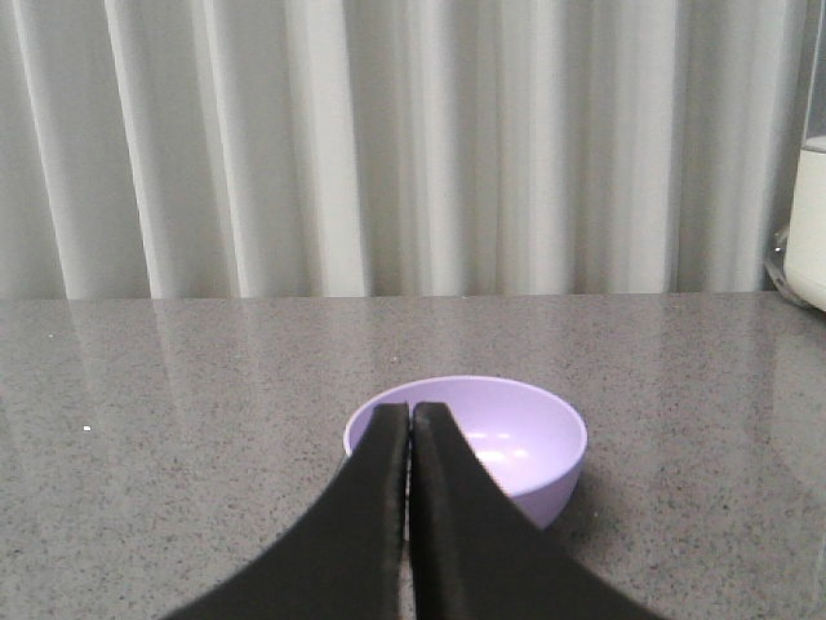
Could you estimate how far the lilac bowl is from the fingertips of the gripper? 11.5 in
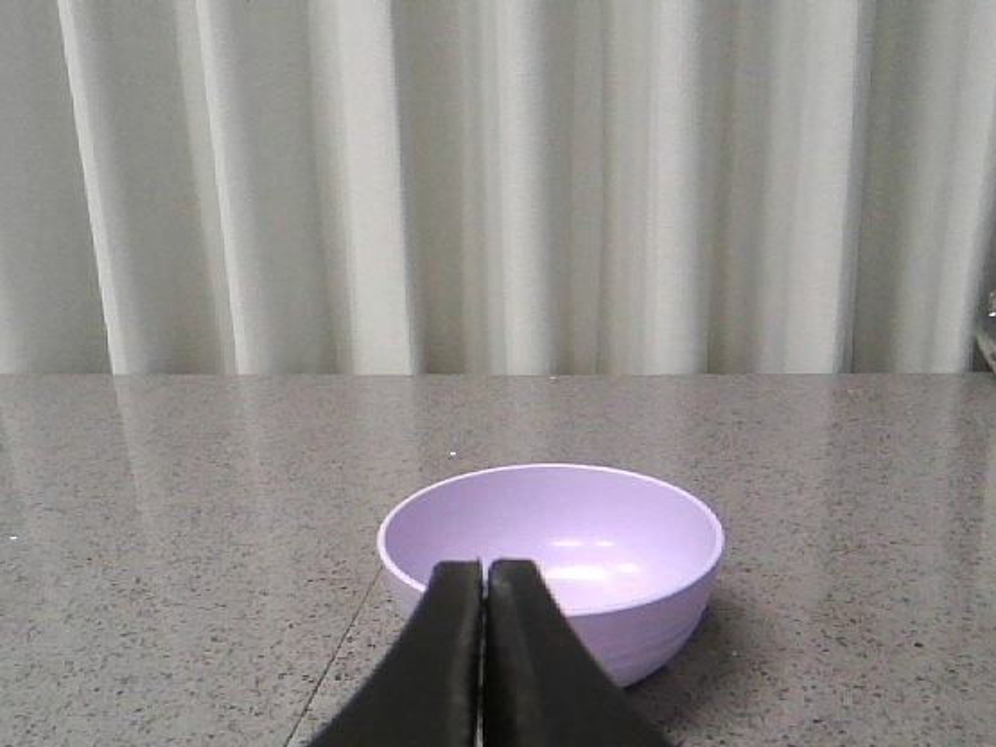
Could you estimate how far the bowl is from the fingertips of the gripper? 11.0 in
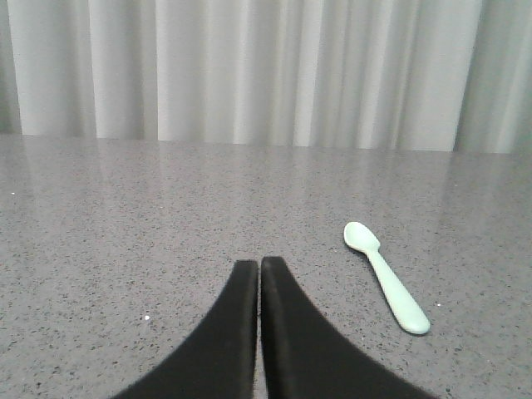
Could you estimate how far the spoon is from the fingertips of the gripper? 12.0 in
